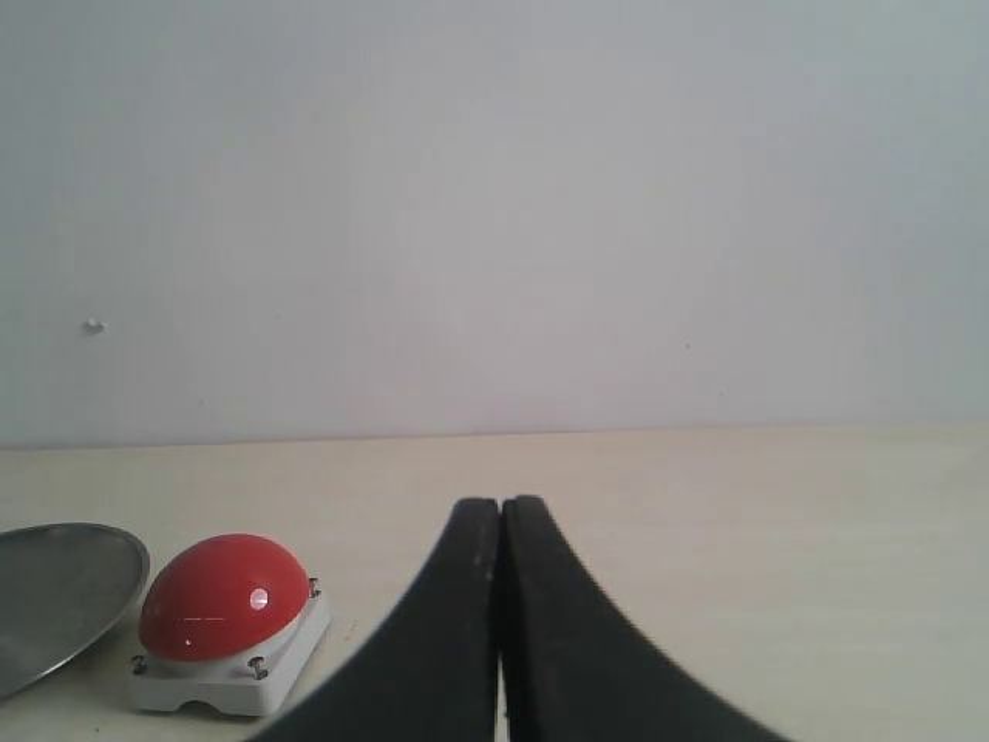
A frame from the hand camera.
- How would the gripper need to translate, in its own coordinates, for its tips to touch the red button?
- 13.4 centimeters left, then 19.0 centimeters down, then 23.5 centimeters forward
